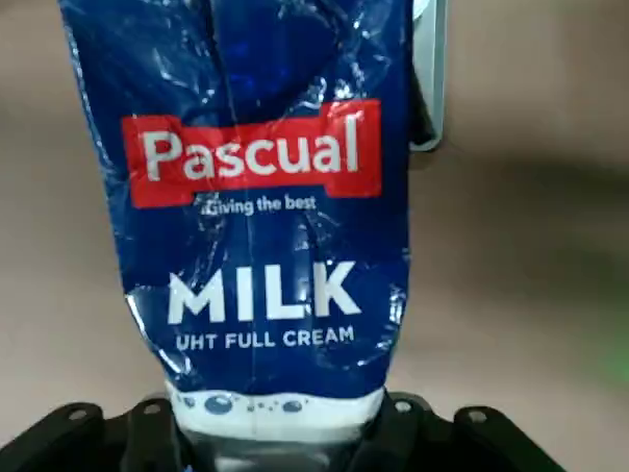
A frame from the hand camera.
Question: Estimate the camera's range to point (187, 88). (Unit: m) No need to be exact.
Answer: 0.08 m

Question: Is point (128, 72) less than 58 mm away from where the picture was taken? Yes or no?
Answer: no

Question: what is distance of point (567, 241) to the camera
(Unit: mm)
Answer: 558 mm

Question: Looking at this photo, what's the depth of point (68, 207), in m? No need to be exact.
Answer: 0.50 m

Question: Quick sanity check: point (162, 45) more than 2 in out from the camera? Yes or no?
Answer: yes

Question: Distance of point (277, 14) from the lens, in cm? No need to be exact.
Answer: 7 cm

